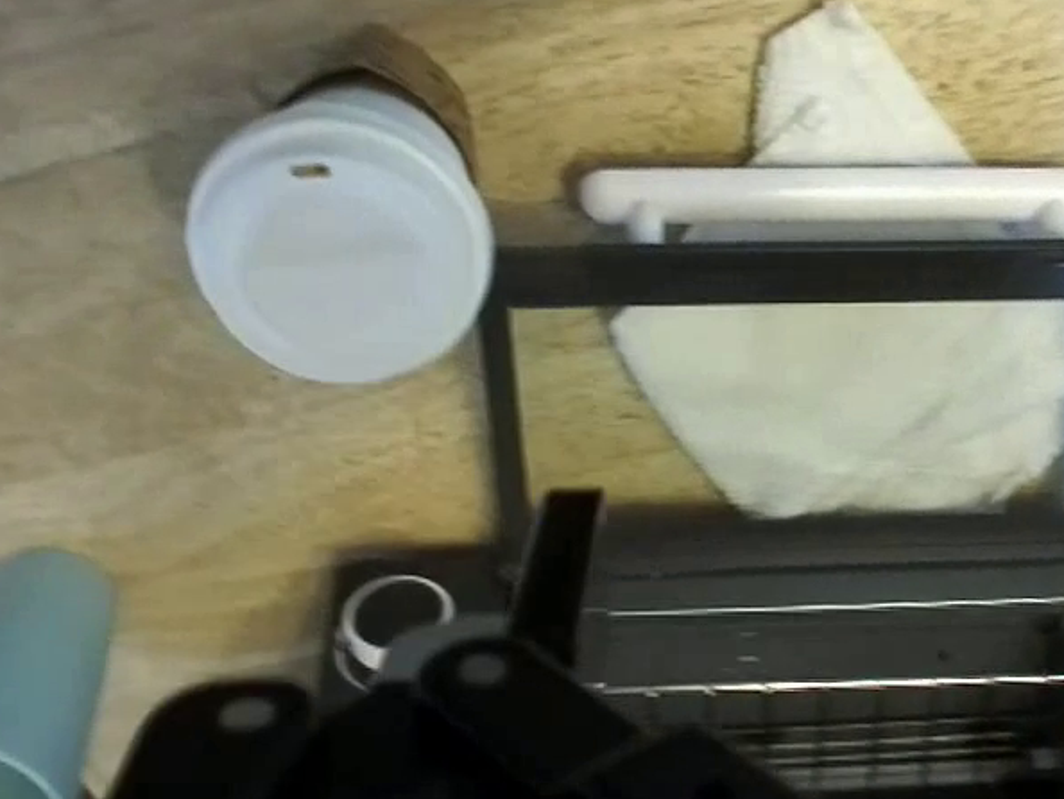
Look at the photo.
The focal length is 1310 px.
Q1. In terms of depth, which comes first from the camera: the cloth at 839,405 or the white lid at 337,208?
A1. The white lid, I think.

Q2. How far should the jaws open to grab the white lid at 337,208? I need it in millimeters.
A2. Maybe 87 millimeters.

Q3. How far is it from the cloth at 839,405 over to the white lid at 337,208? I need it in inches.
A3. My estimate is 9.5 inches.

